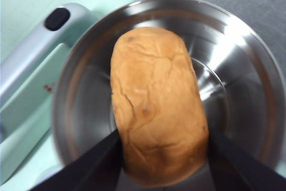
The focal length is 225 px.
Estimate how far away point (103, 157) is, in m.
0.090
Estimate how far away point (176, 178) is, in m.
0.103
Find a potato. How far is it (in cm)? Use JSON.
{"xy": [158, 105], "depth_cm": 10.5}
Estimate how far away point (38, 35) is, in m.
0.180
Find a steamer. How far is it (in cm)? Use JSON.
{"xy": [250, 105], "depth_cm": 16.2}
